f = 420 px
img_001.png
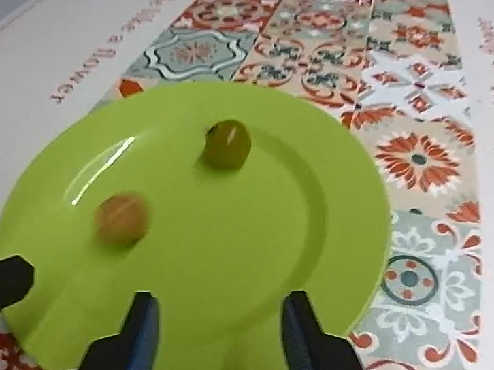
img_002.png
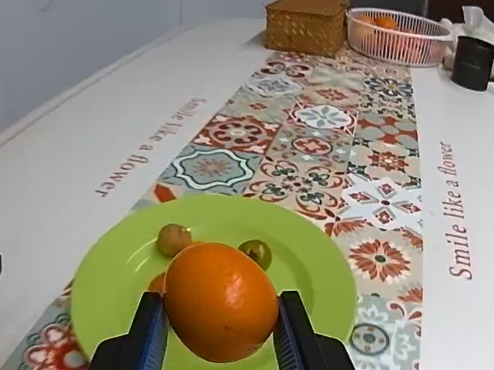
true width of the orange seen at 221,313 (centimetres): 3.2
